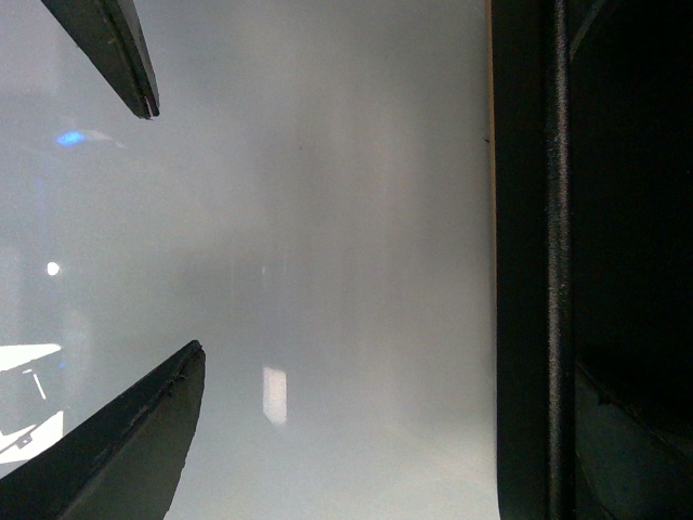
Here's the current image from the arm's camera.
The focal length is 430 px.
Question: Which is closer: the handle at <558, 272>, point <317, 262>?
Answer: The handle at <558, 272>

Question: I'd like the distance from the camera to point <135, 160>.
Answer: Approx. 19.2 centimeters

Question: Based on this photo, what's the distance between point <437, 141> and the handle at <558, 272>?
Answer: Approx. 20.7 centimeters

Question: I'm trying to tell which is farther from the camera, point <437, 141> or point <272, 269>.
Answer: Point <437, 141>

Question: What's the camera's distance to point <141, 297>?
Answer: Approx. 19.1 centimeters

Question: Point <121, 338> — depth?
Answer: Approx. 18.7 centimeters

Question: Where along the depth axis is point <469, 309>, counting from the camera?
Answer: Approx. 26.9 centimeters

